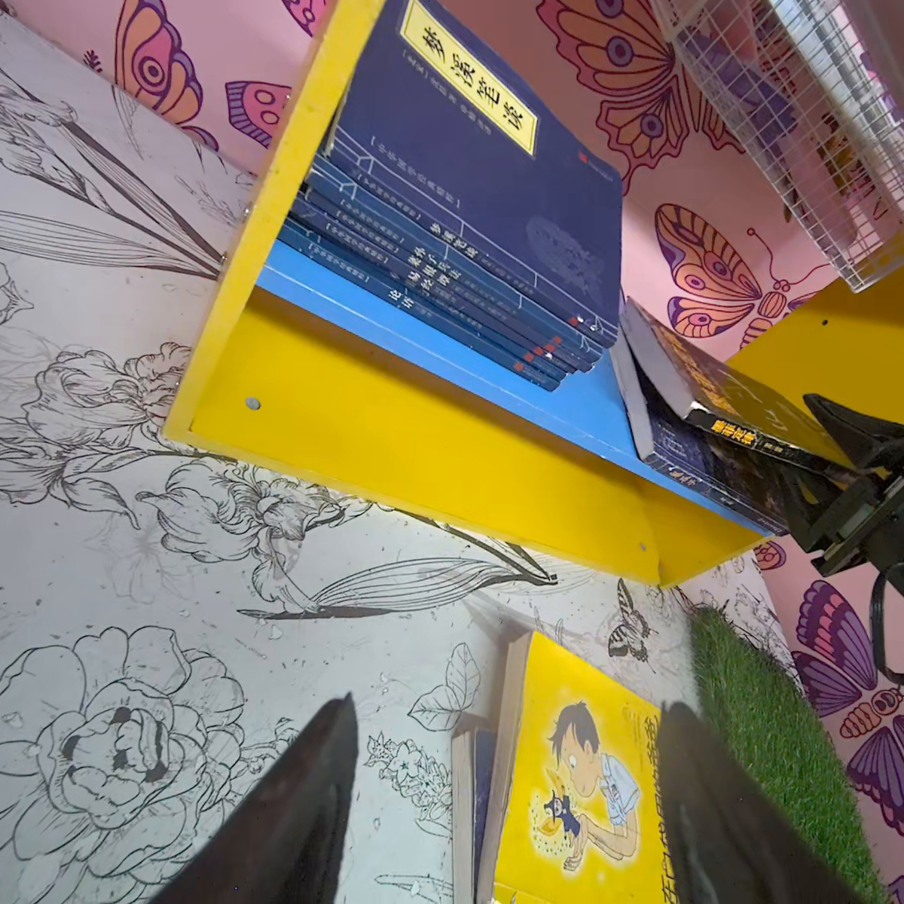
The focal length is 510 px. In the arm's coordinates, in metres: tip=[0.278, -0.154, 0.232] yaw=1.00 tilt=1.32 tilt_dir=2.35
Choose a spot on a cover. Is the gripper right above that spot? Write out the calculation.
Cover: at (446, 136)
Going straight down, the gripper lands at: (165, 874)
Error right in the picture ≈ -0.032 m (measured in the arm's xy plane; from this camera angle, the point appears right of the landing spot)
Error up in the picture ≈ 0.256 m
Picture right, in the arm's axes = (cos(yaw), sin(yaw)) = (cos(1.00), sin(1.00)) = (0.540, 0.841)
Picture up, in the arm's axes = (-sin(yaw), cos(yaw)) = (-0.841, 0.540)
Move = error right × picture right + error up × picture up = -0.032 × (0.540, 0.841) + 0.256 × (-0.841, 0.540) = (-0.233, 0.111) m
Goal = tip + move = (0.278, -0.154) + (-0.233, 0.111) = (0.045, -0.043) m
Length of the move = √((-0.233)² + 0.111²) = 0.258 m
Lined up (within 0.02 m)? 0.258 ≥ 0.02, so no
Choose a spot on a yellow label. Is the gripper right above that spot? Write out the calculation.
Yellow label: at (436, 45)
Going straight down, the gripper lands at: (165, 874)
Error right in the picture ≈ -0.055 m (measured in the arm's xy plane; from this camera angle, the point appears right of the landing spot)
Error up in the picture ≈ 0.301 m
Picture right, in the arm's axes = (cos(yaw), sin(yaw)) = (cos(1.00), sin(1.00)) = (0.540, 0.841)
Picture up, in the arm's axes = (-sin(yaw), cos(yaw)) = (-0.841, 0.540)
Move = error right × picture right + error up × picture up = -0.055 × (0.540, 0.841) + 0.301 × (-0.841, 0.540) = (-0.283, 0.116) m
Goal = tip + move = (0.278, -0.154) + (-0.283, 0.116) = (-0.005, -0.038) m
Length of the move = √((-0.283)² + 0.116²) = 0.306 m
Lined up (within 0.02 m)? 0.306 ≥ 0.02, so no
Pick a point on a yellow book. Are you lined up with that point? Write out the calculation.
Yellow book: at (576, 826)
Going straight down, the gripper lands at: (165, 874)
Error right in the picture ≈ 0.217 m
Error up in the picture ≈ 0.031 m
Picture right, in the arm's axes = (cos(yaw), sin(yaw)) = (cos(1.00), sin(1.00)) = (0.540, 0.841)
Picture up, in the arm's axes = (-sin(yaw), cos(yaw)) = (-0.841, 0.540)
Move = error right × picture right + error up × picture up = 0.217 × (0.540, 0.841) + 0.031 × (-0.841, 0.540) = (0.091, 0.199) m
Goal = tip + move = (0.278, -0.154) + (0.091, 0.199) = (0.369, 0.045) m
Length of the move = √(0.091² + 0.199²) = 0.219 m
Lined up (within 0.02 m)? 0.219 ≥ 0.02, so no
